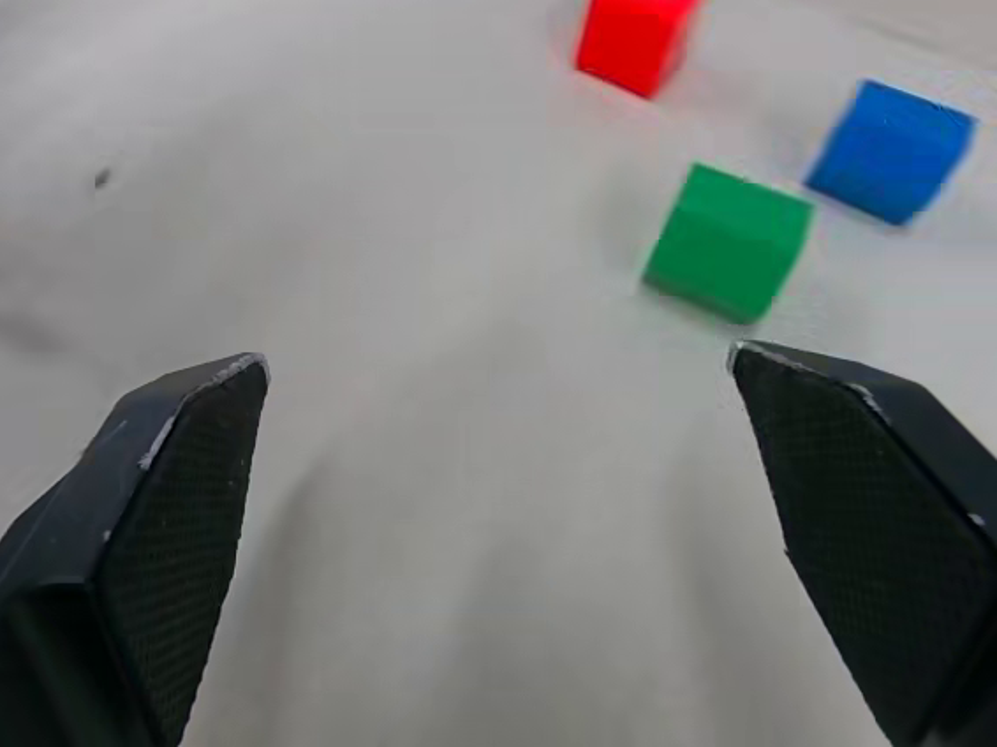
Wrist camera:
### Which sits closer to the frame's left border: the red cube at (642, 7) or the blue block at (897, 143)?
the red cube

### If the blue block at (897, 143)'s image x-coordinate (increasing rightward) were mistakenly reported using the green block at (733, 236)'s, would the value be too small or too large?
too small

